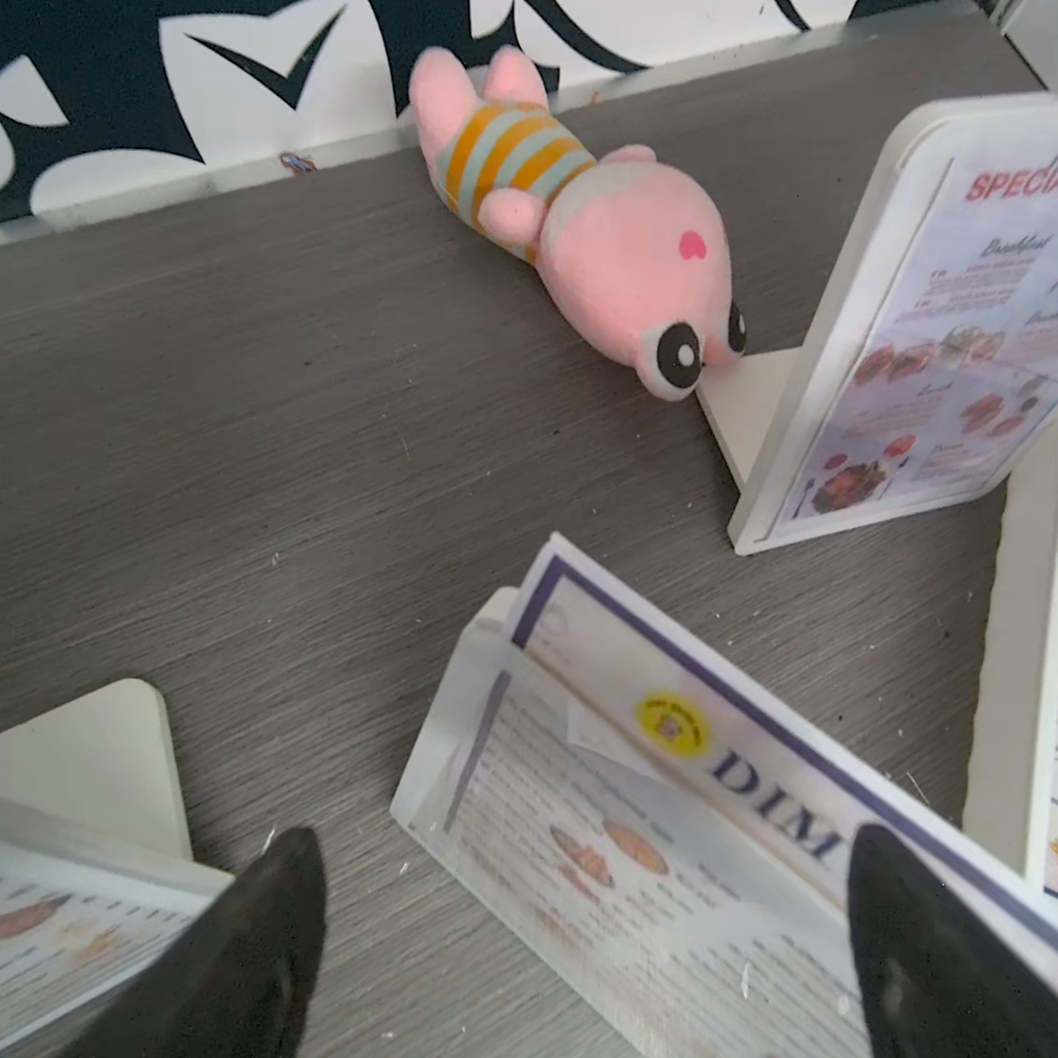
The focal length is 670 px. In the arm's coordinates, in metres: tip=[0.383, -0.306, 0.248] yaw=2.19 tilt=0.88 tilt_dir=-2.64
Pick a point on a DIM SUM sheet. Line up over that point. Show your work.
DIM SUM sheet: at (676, 732)
Going straight down, the gripper lands at: (525, 832)
Error right in the image ≈ 0.021 m
Error up in the image ≈ 0.019 m
Image right, in the arm's axes = (cos(yaw), sin(yaw)) = (cos(2.19), sin(2.19)) = (-0.580, 0.814)
Image up, in the arm's axes = (-sin(yaw), cos(yaw)) = (-0.814, -0.580)
Move = error right · image right + error up · image up = 0.021 · (-0.580, 0.814) + 0.019 · (-0.814, -0.580) = (-0.028, 0.006) m
Target = tip + move = (0.383, -0.306) + (-0.028, 0.006) = (0.355, -0.300) m
Length of the move = √((-0.028)² + 0.006²) = 0.029 m
Already lined up (within 0.02 m)? 0.029 ≥ 0.02, so no
